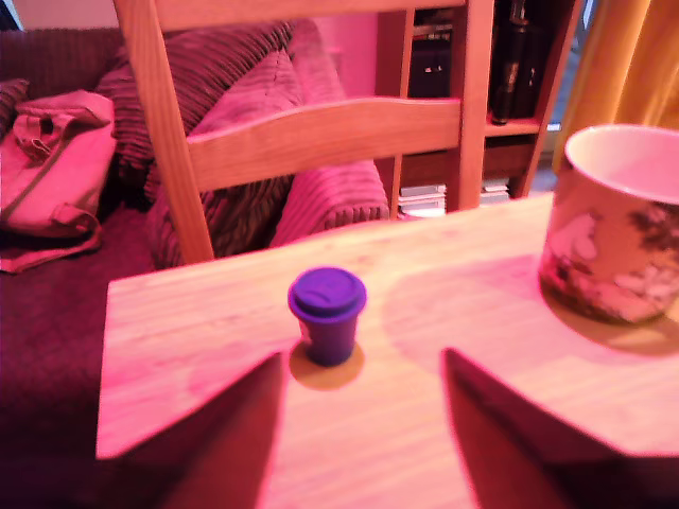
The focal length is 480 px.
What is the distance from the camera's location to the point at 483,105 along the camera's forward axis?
0.486 metres

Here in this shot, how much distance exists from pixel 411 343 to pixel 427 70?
1.012 metres

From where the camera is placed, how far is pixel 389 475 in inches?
7.60

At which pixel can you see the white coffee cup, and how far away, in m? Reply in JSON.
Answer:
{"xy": [622, 222], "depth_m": 0.218}

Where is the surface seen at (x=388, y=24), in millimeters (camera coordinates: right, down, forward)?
(109, -557, 1145)

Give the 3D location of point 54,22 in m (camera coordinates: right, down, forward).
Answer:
(-0.678, -0.557, 1.127)

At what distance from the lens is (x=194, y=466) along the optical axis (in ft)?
0.249

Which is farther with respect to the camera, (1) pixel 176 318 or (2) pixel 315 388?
(1) pixel 176 318

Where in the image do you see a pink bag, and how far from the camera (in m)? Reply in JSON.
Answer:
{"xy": [52, 171], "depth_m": 0.854}

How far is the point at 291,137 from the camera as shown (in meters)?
0.444

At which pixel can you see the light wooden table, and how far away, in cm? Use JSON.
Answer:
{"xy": [211, 318], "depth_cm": 26.4}

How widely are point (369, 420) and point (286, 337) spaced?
0.211ft

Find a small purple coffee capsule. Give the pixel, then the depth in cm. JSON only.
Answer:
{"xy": [327, 314], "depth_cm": 20.6}

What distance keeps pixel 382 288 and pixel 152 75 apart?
24.9cm

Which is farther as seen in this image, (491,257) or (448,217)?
(448,217)

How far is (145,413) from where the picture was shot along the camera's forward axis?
0.218 m

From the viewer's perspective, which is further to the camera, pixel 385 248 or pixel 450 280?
pixel 385 248

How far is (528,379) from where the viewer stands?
22.9cm

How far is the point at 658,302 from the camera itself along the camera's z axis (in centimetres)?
24.2

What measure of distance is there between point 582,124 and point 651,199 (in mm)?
1568

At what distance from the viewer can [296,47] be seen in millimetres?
1047
